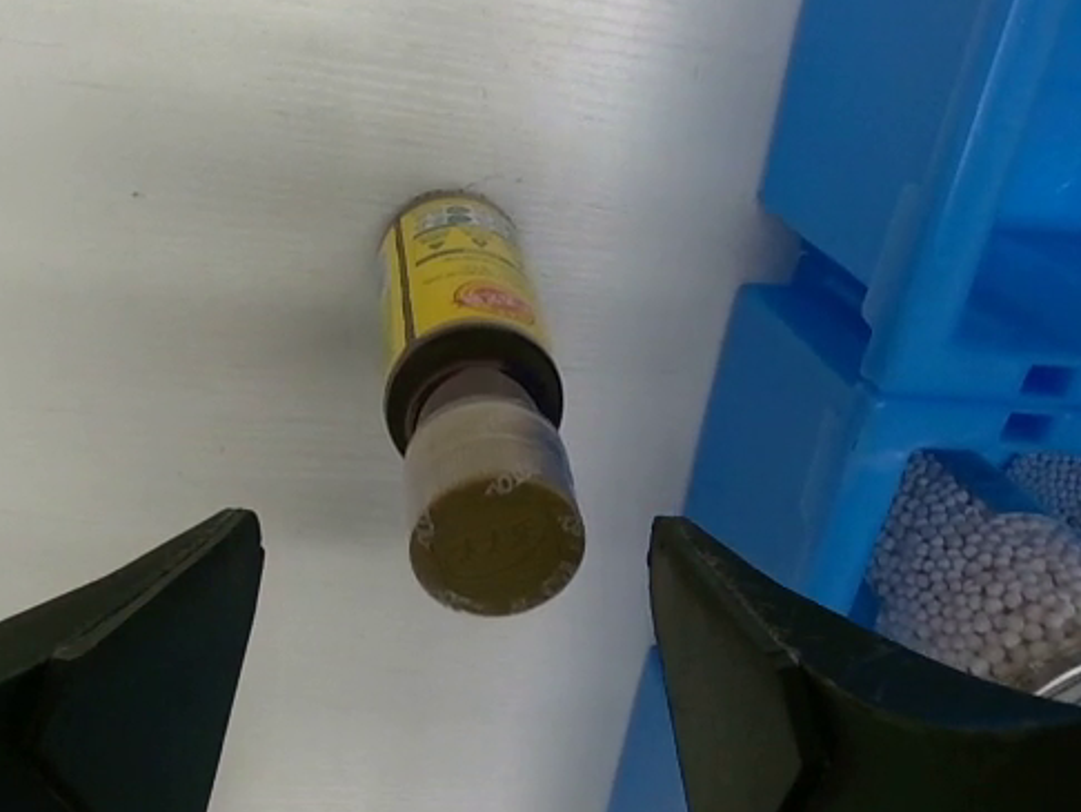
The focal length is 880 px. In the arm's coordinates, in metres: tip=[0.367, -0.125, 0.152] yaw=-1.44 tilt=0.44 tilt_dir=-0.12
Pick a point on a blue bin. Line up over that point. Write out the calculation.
Blue bin: at (990, 165)
Spot straight below the gripper: (449, 533)
Error right in the picture ≈ 0.100 m
Error up in the picture ≈ 0.055 m
Picture right, in the arm's axes = (cos(yaw), sin(yaw)) = (cos(-1.44), sin(-1.44)) = (0.130, -0.991)
Picture up, in the arm's axes = (-sin(yaw), cos(yaw)) = (0.991, 0.130)
Move = error right * picture right + error up * picture up = 0.100 * (0.130, -0.991) + 0.055 * (0.991, 0.130) = (0.068, -0.092) m
Goal = tip + move = (0.367, -0.125) + (0.068, -0.092) = (0.435, -0.217) m
Length of the move = sqrt(0.068^2 + (-0.092)^2) = 0.114 m
Lined up before moving (within 0.02 m)? 0.114 >= 0.02, so no
